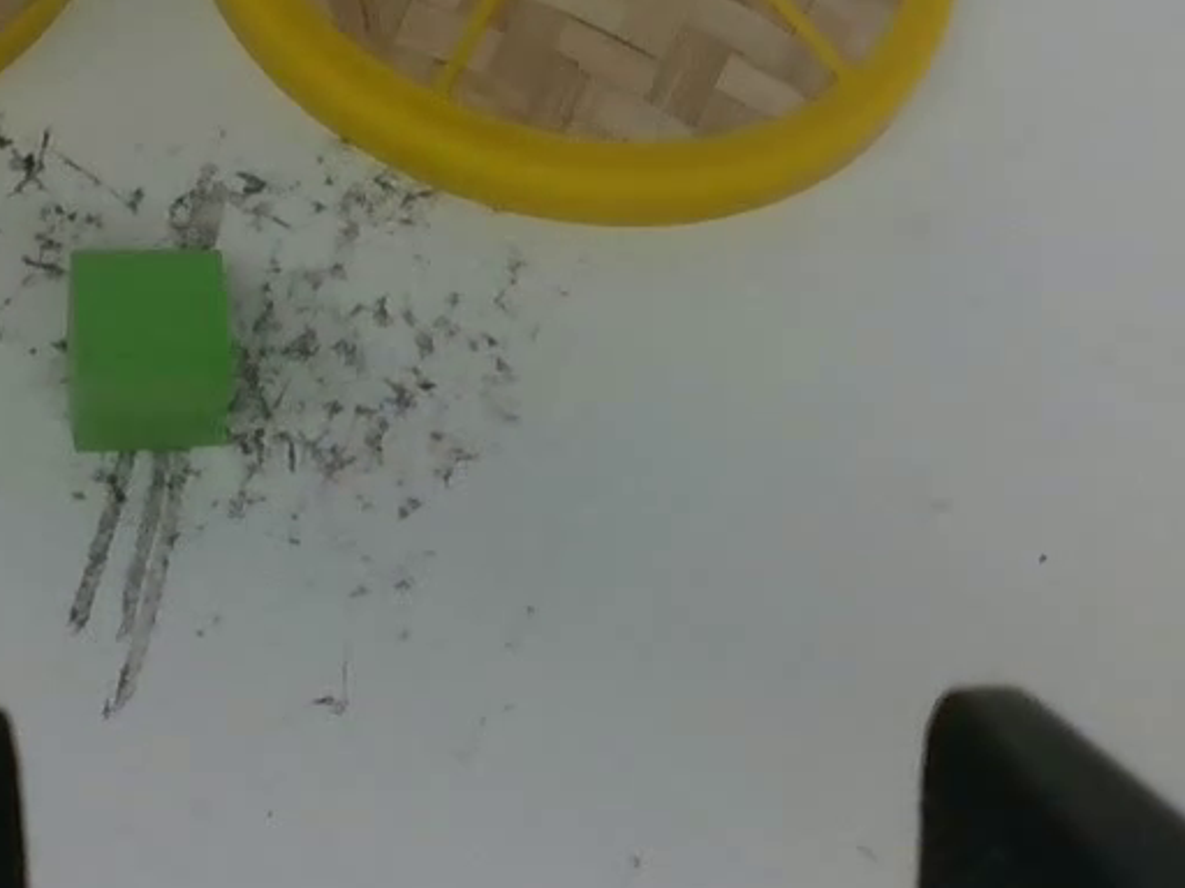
I'm curious, is the green cube at 146,322 narrower than 0.017 metres?
A) Yes B) No
B
If the camera stays put, does the green cube at 146,322 need to go right or left to end up horizontally centred?
A) left B) right
B
